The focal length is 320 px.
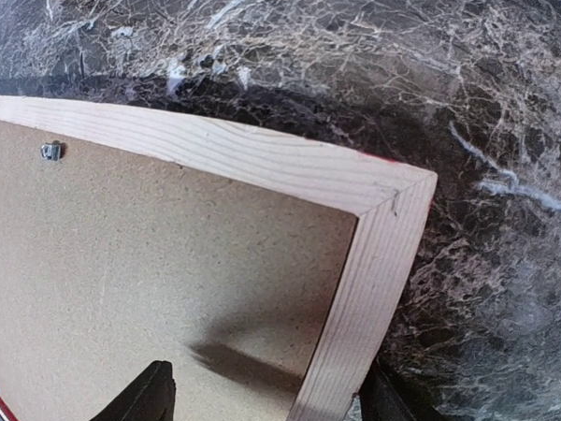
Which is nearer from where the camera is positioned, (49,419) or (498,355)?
(498,355)

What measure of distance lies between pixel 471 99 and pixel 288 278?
0.077 metres

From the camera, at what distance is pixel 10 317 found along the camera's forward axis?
16.7 centimetres

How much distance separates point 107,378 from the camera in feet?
0.420

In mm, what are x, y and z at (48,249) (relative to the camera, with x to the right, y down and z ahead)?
(-119, 20, 134)

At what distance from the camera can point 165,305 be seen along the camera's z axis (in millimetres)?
108

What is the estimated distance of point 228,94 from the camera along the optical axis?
0.107m

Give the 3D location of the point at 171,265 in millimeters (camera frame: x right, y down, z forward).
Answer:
(-37, 19, 105)

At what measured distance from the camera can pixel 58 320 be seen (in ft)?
0.452

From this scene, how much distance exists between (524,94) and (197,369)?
0.474ft

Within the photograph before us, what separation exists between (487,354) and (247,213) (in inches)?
3.56

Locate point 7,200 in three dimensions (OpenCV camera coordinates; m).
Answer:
(-0.168, -0.007, 0.148)

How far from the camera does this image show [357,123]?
93 millimetres

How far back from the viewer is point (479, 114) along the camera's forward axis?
80 millimetres

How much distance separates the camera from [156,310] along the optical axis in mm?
110

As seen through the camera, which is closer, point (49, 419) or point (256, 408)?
point (256, 408)

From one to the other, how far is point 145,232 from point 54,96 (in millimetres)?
115

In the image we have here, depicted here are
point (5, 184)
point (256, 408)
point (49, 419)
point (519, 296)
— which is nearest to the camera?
point (519, 296)

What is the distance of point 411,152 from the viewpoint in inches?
3.47

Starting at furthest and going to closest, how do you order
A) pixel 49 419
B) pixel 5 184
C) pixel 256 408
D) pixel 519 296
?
pixel 49 419, pixel 5 184, pixel 256 408, pixel 519 296

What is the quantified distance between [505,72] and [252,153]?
81 mm

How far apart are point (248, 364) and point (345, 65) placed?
102 mm
